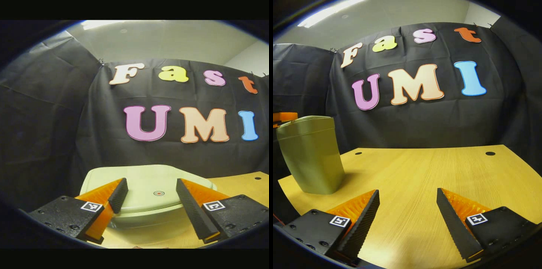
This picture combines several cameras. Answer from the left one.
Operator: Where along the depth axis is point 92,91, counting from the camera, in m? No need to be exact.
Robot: 0.93m.
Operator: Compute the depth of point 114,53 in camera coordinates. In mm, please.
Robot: 1962mm.
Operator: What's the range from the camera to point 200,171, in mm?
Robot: 665mm.
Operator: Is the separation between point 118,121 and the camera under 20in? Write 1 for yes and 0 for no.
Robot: 0
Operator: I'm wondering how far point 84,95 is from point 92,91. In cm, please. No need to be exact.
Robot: 8cm.
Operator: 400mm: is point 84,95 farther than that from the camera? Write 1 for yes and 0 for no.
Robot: 1
